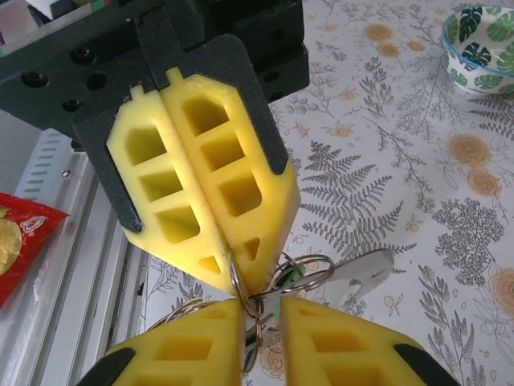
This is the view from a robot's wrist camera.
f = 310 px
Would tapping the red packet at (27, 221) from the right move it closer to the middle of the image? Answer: no
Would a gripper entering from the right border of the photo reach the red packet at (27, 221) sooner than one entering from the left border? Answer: no
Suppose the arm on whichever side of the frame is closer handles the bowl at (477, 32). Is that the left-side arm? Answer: no
